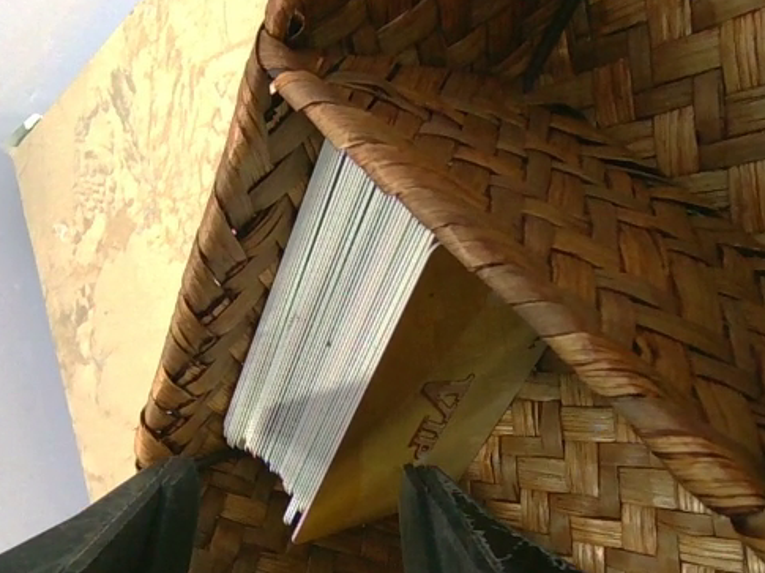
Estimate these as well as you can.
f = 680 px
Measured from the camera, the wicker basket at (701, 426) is 7.1 centimetres away.
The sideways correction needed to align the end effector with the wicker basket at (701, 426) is 4.6 centimetres to the right.
